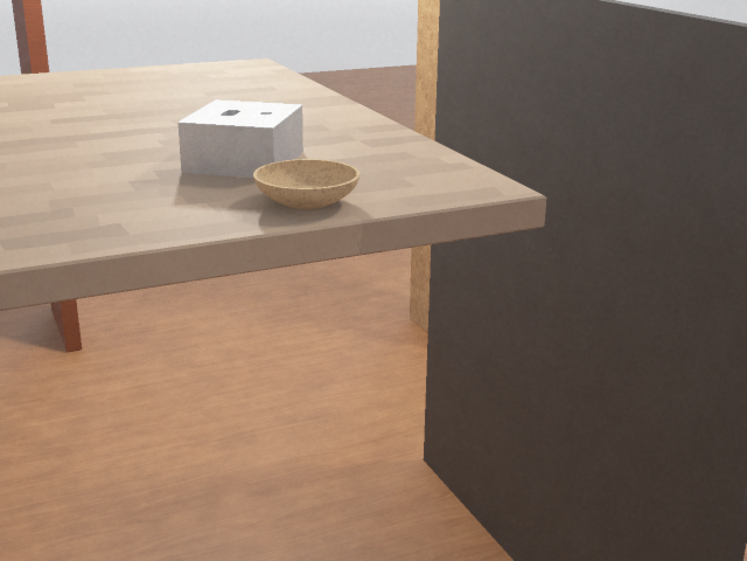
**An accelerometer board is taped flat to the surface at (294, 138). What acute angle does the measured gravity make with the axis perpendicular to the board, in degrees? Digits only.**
90

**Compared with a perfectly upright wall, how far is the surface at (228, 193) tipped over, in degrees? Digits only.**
90

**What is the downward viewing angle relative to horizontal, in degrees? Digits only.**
23

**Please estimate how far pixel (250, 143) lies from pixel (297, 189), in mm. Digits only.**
126

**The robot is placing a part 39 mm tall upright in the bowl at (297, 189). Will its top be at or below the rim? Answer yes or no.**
No.

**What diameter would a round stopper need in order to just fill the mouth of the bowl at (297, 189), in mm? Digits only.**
84

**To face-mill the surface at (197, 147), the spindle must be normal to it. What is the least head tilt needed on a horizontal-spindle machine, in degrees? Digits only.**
0

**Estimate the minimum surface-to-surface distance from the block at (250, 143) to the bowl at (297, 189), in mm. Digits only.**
30

